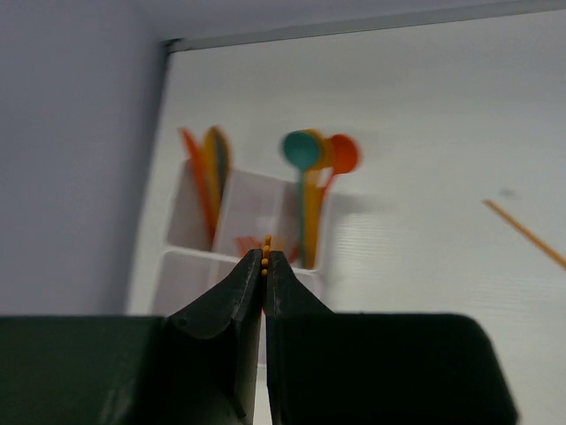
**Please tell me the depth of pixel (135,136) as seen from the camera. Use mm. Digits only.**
544

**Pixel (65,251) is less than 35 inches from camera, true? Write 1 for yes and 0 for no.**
1

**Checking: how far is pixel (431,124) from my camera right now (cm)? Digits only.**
44.8

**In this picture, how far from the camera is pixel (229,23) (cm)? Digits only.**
55.8

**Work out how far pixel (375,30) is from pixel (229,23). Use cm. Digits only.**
23.2

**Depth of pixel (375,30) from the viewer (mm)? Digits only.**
509

